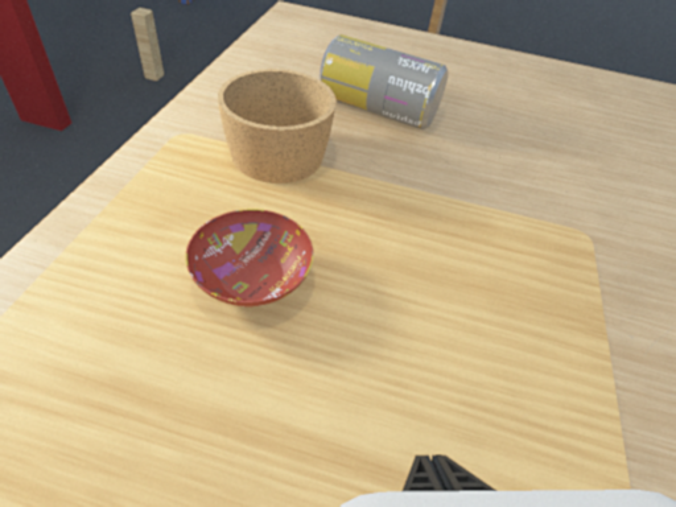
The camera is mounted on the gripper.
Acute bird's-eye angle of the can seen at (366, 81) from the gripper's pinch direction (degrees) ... 26
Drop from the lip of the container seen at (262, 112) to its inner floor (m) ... 0.057
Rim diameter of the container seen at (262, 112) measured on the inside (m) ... 0.091
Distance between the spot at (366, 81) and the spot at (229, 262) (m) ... 0.241
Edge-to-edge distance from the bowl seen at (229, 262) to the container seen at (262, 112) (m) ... 0.060
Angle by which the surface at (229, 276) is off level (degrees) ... 0
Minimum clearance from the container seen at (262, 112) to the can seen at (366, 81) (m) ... 0.050
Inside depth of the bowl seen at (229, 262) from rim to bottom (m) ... 0.025
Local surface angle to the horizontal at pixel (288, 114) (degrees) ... 81
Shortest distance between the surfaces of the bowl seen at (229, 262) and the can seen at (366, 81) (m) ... 0.194
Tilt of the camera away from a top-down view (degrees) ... 43
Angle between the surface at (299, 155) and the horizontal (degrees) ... 83
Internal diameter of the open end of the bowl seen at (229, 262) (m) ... 0.084
